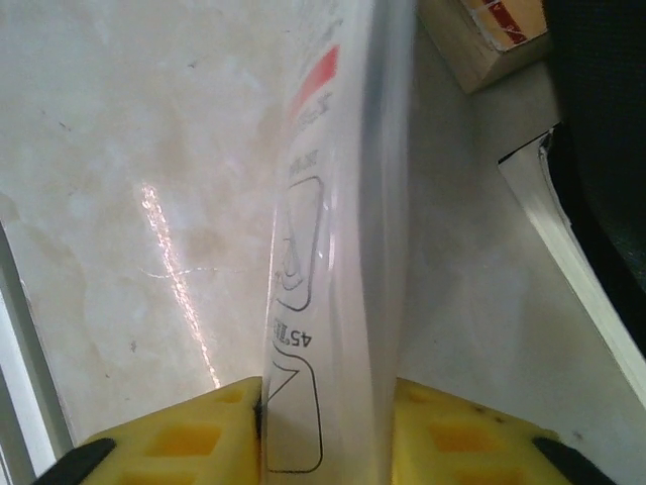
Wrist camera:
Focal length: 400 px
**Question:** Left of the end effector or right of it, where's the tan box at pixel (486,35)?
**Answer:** The answer is right.

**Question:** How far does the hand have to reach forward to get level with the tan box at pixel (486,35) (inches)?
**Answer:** Around 2.3 inches forward.

